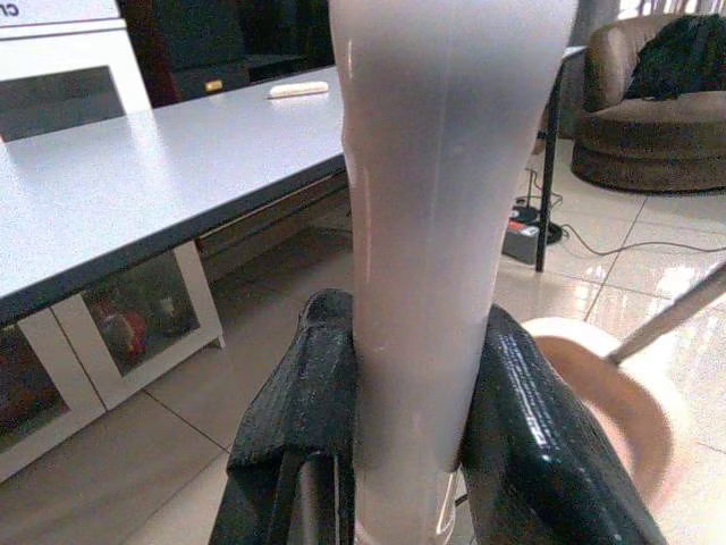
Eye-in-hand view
**what is distance of pixel (298,366) to the camera
Options: 0.07 m | 0.04 m**
0.07 m

**What's the range from the camera to pixel (115,396)?
Options: 1.09 m | 0.50 m**
1.09 m

**Give the depth of pixel (489,345) relative to the camera.
Options: 0.04 m | 0.08 m | 0.15 m | 0.02 m**
0.08 m

**Is pixel (276,91) in excess of 0.4 m from the lens?
Options: No | Yes**
Yes

**Need depth of pixel (50,254) from the camera.
Options: 0.37 m | 0.23 m**
0.37 m

